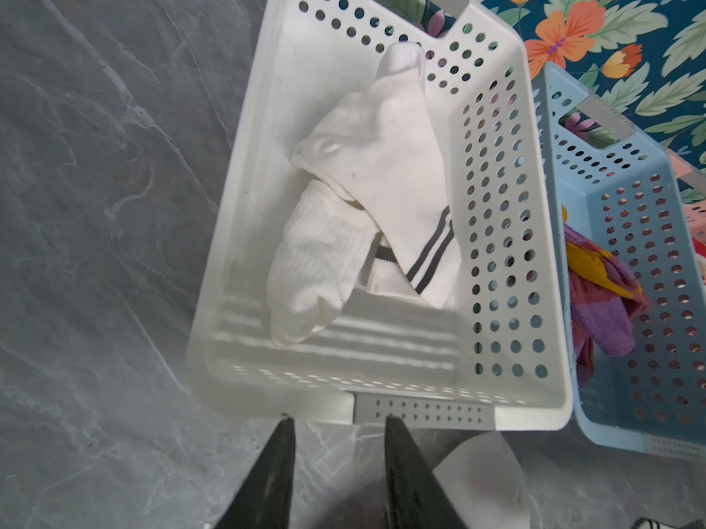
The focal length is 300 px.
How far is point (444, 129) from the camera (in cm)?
31.2
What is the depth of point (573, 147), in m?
0.348
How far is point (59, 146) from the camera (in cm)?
17.3
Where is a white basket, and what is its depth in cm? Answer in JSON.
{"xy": [393, 358], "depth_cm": 22.4}
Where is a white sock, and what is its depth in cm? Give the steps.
Pixel: (331, 231)
Endpoints: (280, 345), (343, 200)
Apparent span = √((343 − 280)² + (345 − 200)²) = 158 px
Real span ≈ 9.6 cm
Distance = focal length × real span / apparent span = 300 × 9.6 / 158 = 18.2 cm
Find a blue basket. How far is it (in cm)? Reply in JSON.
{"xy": [656, 402], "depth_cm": 28.9}
